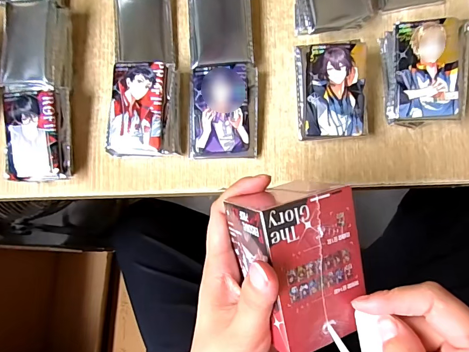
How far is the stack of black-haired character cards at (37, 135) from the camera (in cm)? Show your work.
Edges: (37, 89), (37, 181)
Physical size ≈ 9.1 cm
Size in pixels = 181 - 89 = 92 px
Focal length ≈ 360 px
Distance from the camera = focal length * physical size / size in pixels = 360 * 9.1 / 92 = 35.6 cm
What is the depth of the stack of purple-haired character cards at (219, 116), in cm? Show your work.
Edges: (223, 64), (223, 158)
Physical size ≈ 9.3 cm
Size in pixels = 158 - 64 = 94 px
Distance from the camera = focal length * physical size / size in pixels = 360 * 9.3 / 94 = 35.6 cm
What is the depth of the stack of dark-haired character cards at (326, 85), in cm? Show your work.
Edges: (330, 43), (330, 138)
Physical size ≈ 9.1 cm
Size in pixels = 138 - 43 = 95 px
Distance from the camera = focal length * physical size / size in pixels = 360 * 9.1 / 95 = 34.5 cm
